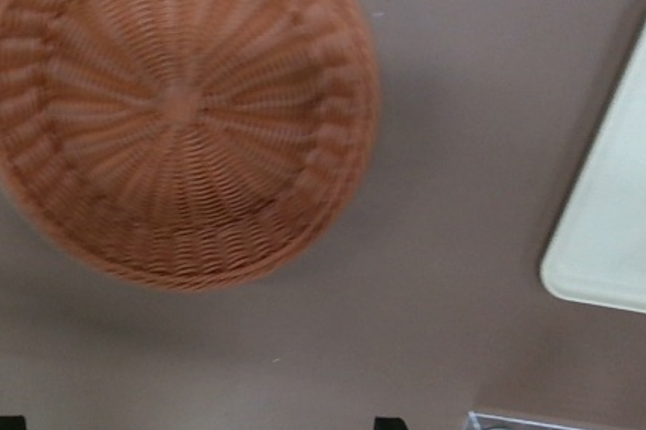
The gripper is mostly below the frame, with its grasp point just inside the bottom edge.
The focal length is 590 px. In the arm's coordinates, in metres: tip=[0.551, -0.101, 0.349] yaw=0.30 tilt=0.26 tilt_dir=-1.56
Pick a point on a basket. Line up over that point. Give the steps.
Basket: pixel (175, 73)
Spot straight below the gripper: (262, 134)
Gap right in the image ≈ -0.067 m
Gap up in the image ≈ 0.048 m
Image right, in the arm's axes = (cos(yaw), sin(yaw)) = (cos(0.30), sin(0.30)) = (0.955, 0.296)
Image up, in the arm's axes = (-sin(yaw), cos(yaw)) = (-0.296, 0.955)
Move = gap right × image right + gap up × image up = -0.067 × (0.955, 0.296) + 0.048 × (-0.296, 0.955) = (-0.078, 0.026) m
Goal = tip + move = (0.551, -0.101) + (-0.078, 0.026) = (0.473, -0.075) m
Length of the move = √((-0.078)² + 0.026²) = 0.082 m
Lined up before moving (within 0.02 m)? 0.082 ≥ 0.02, so no
